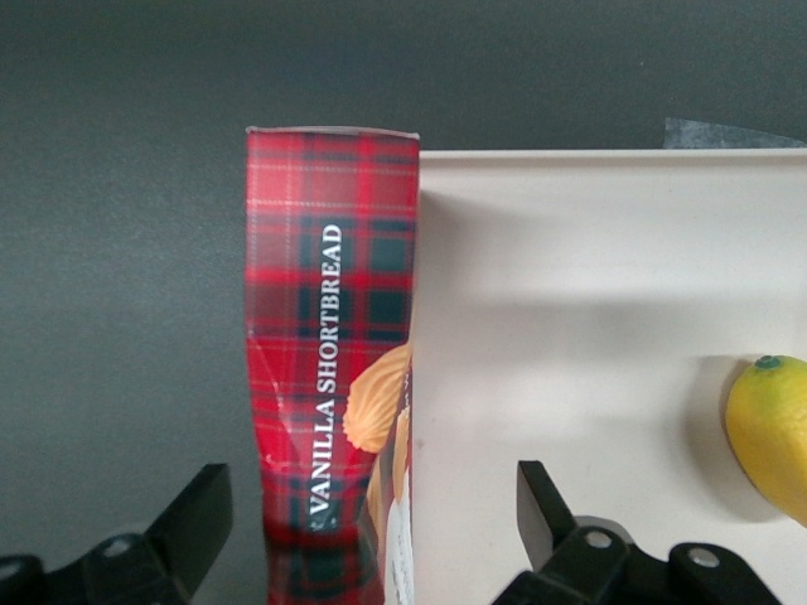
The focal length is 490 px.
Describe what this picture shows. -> A red tartan box of vanilla shortbread stands between two black gripper fingers, beside a whitish tray holding a yellow lemon-like fruit, on a dark grey surface.
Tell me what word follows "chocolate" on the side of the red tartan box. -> The box doesn't say "chocolate"; it reads "VANILLA SHORTBREAD".
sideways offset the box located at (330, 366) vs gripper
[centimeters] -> 0.6 centimeters left
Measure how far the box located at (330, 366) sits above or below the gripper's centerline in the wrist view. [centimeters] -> 4.7 centimeters up
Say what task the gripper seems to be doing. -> The gripper seems to be picking up or placing a box of shortbread at the edge of a white tray.
